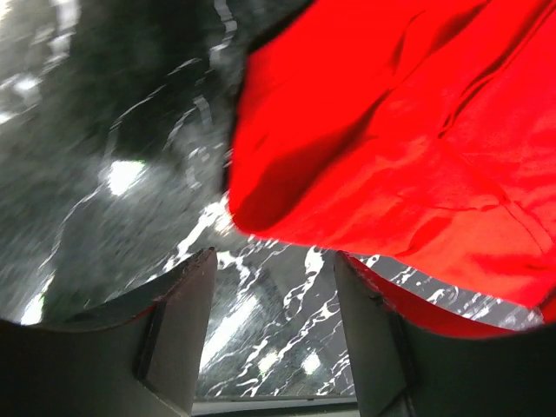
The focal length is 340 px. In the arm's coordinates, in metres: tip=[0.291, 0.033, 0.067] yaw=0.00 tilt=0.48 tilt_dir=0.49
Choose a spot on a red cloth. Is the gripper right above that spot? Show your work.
Red cloth: pixel (396, 130)
Going straight down, the gripper lands at: (240, 200)
Error right in the image ~ 0.090 m
Error up in the image ~ 0.029 m
Image right, in the arm's axes = (cos(yaw), sin(yaw)) = (cos(0.00), sin(0.00)) = (1.000, 0.000)
Image up, in the arm's axes = (-sin(yaw), cos(yaw)) = (0.000, 1.000)
Move = error right * image right + error up * image up = 0.090 * (1.000, 0.000) + 0.029 * (0.000, 1.000) = (0.090, 0.029) m
Goal = tip + move = (0.291, 0.033) + (0.090, 0.029) = (0.381, 0.062) m
Distance to move = sqrt(0.090**2 + 0.029**2) = 0.095 m
Lined up (within 0.02 m)? 0.095 >= 0.02, so no
